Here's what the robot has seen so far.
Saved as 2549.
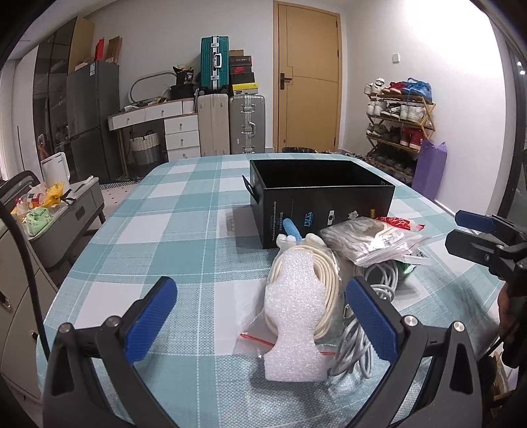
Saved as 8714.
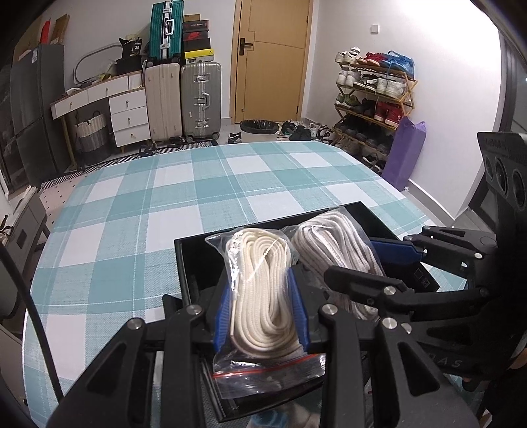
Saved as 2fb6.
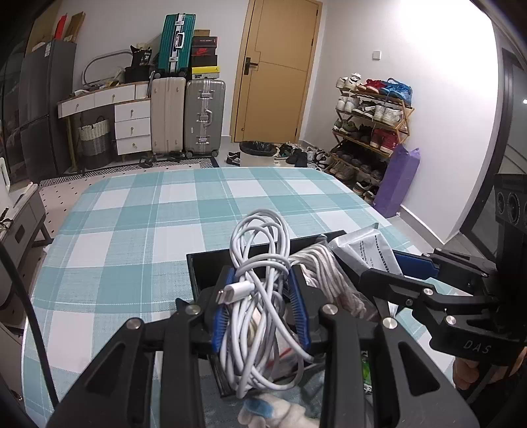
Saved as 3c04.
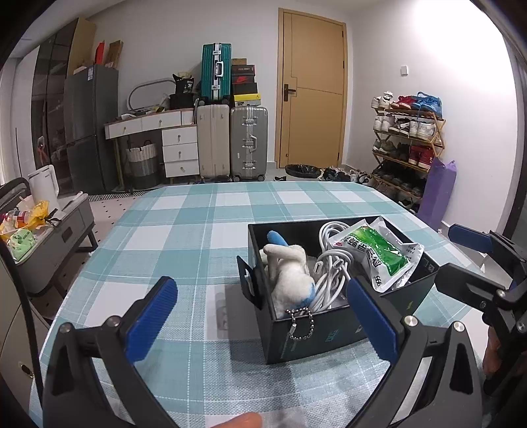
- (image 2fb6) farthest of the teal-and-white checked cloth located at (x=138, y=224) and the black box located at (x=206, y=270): the teal-and-white checked cloth
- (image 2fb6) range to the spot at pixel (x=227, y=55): 1607 mm
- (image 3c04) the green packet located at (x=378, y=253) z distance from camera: 163 mm
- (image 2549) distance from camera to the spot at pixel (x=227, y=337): 136 mm
